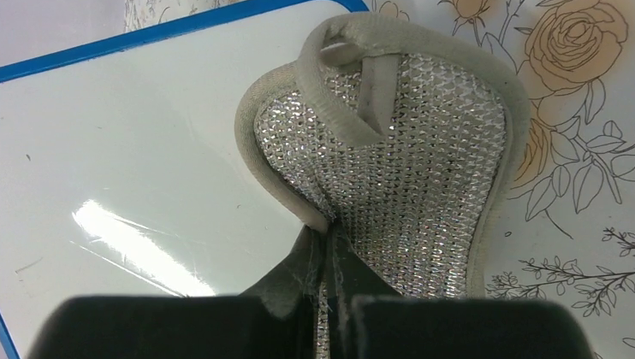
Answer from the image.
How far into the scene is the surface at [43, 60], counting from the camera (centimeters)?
15.4 cm
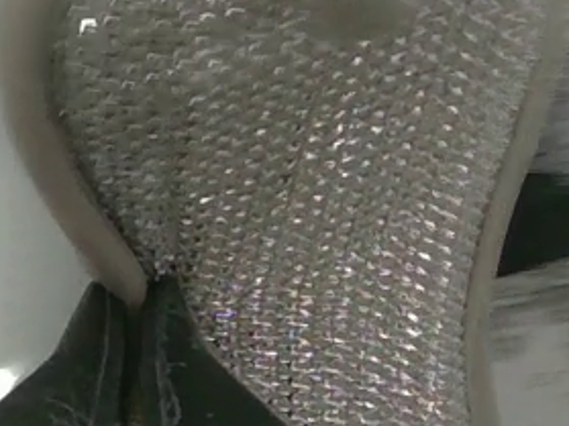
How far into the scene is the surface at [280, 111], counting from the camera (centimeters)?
14.8 cm
